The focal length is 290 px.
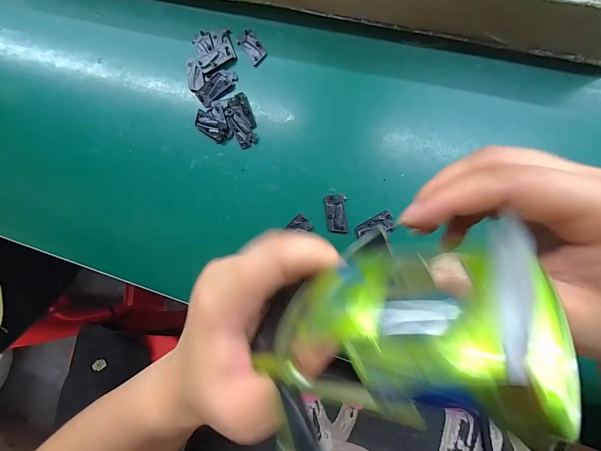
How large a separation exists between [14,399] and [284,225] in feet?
4.835

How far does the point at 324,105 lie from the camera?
0.876 ft

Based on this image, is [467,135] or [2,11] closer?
[467,135]

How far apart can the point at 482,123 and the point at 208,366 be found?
271mm

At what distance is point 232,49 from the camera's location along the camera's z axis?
0.278m

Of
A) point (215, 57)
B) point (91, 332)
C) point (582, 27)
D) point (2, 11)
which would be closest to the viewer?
point (582, 27)

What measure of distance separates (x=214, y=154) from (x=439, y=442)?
0.942 feet

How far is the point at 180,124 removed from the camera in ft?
0.931

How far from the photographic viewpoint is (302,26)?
270 millimetres

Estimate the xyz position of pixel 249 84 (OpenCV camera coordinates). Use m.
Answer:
(-0.048, -0.134, 0.278)

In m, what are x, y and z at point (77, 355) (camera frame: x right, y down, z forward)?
(-0.388, 0.226, 0.512)

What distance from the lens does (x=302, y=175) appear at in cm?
26.7

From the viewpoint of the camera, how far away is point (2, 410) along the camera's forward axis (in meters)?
1.056

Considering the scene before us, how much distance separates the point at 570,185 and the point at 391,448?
7.51 inches

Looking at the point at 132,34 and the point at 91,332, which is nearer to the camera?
the point at 132,34

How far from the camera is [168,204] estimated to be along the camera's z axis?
283 millimetres

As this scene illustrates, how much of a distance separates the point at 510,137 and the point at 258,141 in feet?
0.711

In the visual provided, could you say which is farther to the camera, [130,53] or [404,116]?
[130,53]

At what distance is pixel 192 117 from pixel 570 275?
0.295m

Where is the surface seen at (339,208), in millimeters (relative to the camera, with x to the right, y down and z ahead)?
(34, -15, 258)

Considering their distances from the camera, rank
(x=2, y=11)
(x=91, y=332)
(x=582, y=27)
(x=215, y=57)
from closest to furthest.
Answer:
(x=582, y=27), (x=215, y=57), (x=2, y=11), (x=91, y=332)

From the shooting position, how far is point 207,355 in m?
0.131

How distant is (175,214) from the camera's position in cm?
28.0
